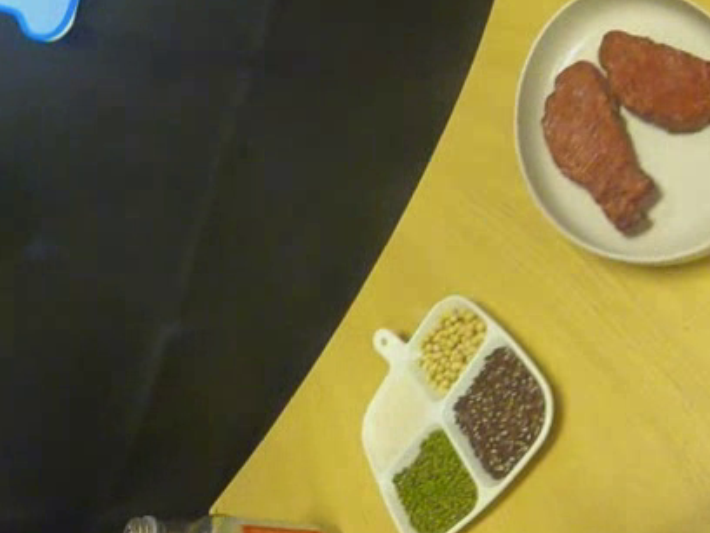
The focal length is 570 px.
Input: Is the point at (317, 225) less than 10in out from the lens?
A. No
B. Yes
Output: A
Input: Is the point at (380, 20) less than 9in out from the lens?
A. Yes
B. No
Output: B
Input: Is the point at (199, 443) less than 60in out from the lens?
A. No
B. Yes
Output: B
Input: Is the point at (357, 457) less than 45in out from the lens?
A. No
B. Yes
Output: B
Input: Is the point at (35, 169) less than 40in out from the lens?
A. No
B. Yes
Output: B
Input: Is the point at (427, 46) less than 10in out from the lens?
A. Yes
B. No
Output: B
